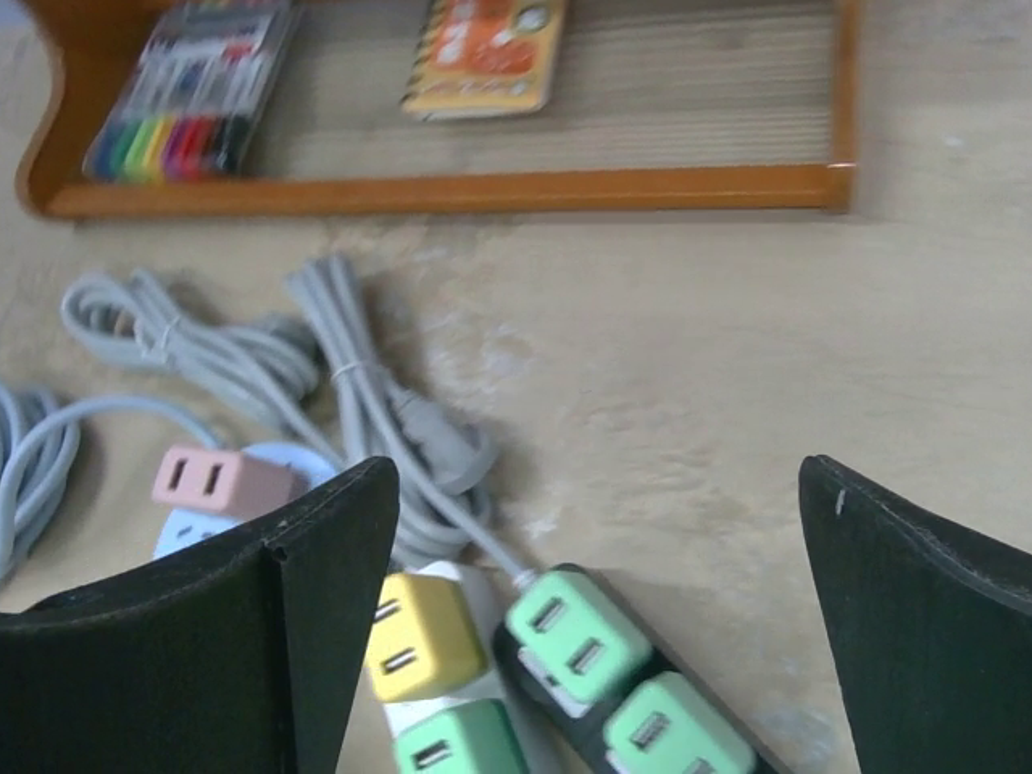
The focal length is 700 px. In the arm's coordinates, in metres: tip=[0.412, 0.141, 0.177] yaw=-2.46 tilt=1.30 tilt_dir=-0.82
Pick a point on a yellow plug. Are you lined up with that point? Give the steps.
Yellow plug: pixel (423, 657)
Spot straight below the gripper: (692, 579)
Offset right in the image ≈ -0.083 m
Offset up in the image ≈ -0.033 m
Image right, in the arm's axes = (cos(yaw), sin(yaw)) = (cos(-2.46), sin(-2.46)) = (-0.777, -0.630)
Image up, in the arm's axes = (-sin(yaw), cos(yaw)) = (0.630, -0.777)
Move = offset right × image right + offset up × image up = -0.083 × (-0.777, -0.630) + (-0.033) × (0.630, -0.777) = (0.044, 0.078) m
Target = tip + move = (0.412, 0.141) + (0.044, 0.078) = (0.456, 0.219) m
Length of the move = √(0.044² + 0.078²) = 0.090 m
Lined up (within 0.02 m)? 0.090 ≥ 0.02, so no
